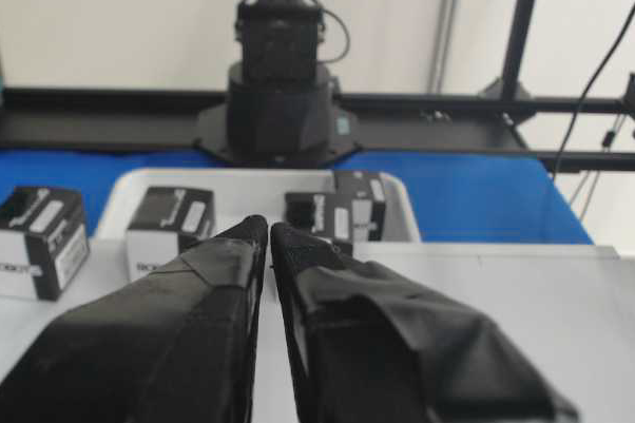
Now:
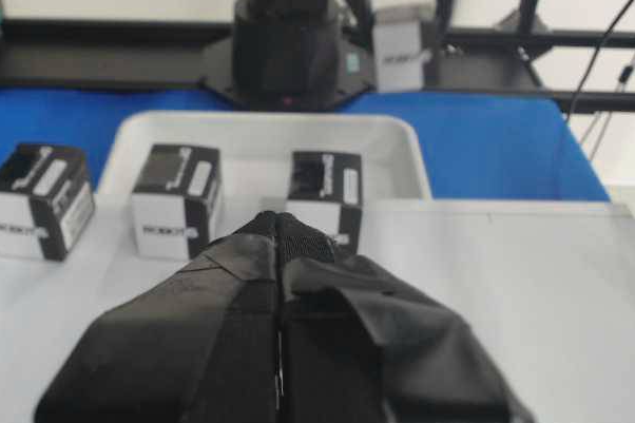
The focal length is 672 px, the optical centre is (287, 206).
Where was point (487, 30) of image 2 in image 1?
[472, 97]
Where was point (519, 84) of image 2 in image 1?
[505, 146]
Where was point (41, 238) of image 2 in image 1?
[35, 277]
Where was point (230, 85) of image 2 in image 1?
[224, 146]
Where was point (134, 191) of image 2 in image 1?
[129, 228]
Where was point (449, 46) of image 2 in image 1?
[437, 113]
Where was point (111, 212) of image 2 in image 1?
[105, 255]
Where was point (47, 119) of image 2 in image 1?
[45, 178]
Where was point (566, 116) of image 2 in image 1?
[552, 175]
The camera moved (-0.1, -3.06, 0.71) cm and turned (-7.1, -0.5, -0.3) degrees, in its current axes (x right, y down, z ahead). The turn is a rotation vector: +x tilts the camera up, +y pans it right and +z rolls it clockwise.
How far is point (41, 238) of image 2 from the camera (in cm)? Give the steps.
Same point in image 1: (35, 277)
Lens distortion: small
Without the rotation = (35, 277) rotated by (7.1, 0.5, 0.3) degrees = (43, 192)
Disparity in y = 192 − 238 = -46 px
Pixels from centre = 192 − 206 = -14 px
Depth = (focal length × move down − pixels from centre × move ahead) / disparity = (672 × (-3.06) − (-14) × 0.71) / (-46) = (-2056.32 − (-9.94)) / (-46) = -2046.38 / (-46) = 44.5 cm
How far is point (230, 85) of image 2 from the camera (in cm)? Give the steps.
Same point in image 1: (224, 146)
Lens distortion: small
Without the rotation = (224, 146) rotated by (7.1, 0.5, 0.3) degrees = (229, 60)
Disparity in y = 60 − 85 = -25 px
Pixels from centre = 60 − 206 = -146 px
Depth = (focal length × move down − pixels from centre × move ahead) / disparity = (672 × (-3.06) − (-146) × 0.71) / (-25) = (-2056.32 − (-103.66)) / (-25) = -1952.66 / (-25) = 78.1 cm
